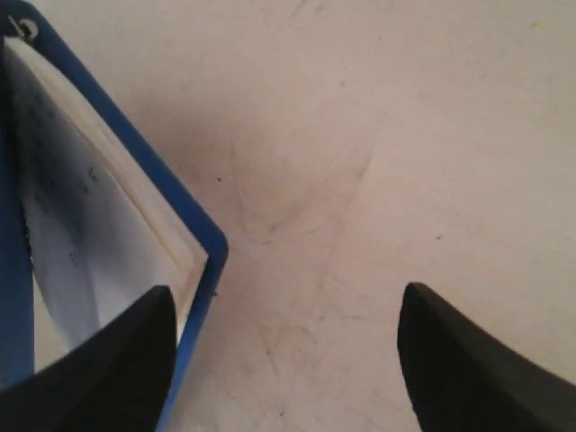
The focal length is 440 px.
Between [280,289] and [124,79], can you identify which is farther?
[124,79]

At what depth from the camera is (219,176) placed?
0.855 ft

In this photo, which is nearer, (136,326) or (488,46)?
(136,326)

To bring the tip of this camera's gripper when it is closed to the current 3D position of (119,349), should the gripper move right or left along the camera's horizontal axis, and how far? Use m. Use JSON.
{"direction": "left", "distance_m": 0.031}

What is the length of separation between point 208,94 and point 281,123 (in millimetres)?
68

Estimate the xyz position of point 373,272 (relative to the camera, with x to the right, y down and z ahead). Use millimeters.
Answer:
(37, 32, 191)

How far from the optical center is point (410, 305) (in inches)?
4.01

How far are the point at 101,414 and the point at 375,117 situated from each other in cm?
17.1

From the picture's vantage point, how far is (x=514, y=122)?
0.569 feet

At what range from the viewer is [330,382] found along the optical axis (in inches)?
7.46

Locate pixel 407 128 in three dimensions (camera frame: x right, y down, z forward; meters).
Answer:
(0.054, -0.031, 0.199)

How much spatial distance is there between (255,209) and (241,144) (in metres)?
0.042

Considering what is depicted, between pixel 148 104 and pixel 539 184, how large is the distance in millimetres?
256

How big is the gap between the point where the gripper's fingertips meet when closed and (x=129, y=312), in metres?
0.041

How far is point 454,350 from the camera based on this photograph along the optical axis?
0.083 metres

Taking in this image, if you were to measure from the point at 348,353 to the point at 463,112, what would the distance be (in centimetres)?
11.2

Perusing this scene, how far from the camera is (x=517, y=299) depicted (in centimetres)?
15.7

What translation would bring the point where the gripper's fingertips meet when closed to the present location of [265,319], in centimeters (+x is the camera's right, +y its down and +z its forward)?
(-1.0, 2.8, 9.7)

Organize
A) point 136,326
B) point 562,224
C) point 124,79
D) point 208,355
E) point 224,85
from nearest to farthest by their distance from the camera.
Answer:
1. point 136,326
2. point 562,224
3. point 208,355
4. point 224,85
5. point 124,79

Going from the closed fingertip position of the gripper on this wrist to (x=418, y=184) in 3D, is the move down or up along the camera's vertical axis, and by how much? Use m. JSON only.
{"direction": "up", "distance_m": 0.037}

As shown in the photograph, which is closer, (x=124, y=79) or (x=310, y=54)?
(x=310, y=54)

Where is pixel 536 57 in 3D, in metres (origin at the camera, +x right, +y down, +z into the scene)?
(0.098, -0.055, 0.175)

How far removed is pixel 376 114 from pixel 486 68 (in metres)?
0.049

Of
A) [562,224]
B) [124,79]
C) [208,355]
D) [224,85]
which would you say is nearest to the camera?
[562,224]

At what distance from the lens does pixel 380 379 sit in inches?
7.00

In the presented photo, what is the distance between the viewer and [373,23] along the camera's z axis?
224 mm

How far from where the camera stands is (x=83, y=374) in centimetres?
7.7
